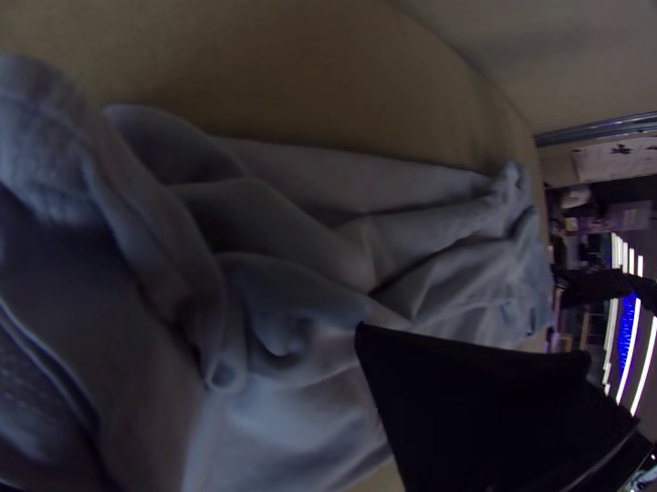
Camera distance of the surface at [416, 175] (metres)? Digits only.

0.205

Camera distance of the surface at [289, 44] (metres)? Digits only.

0.156

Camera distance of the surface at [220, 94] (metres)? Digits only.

0.126

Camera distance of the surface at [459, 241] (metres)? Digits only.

0.214

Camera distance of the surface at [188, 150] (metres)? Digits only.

0.098

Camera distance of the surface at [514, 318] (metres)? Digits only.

0.290

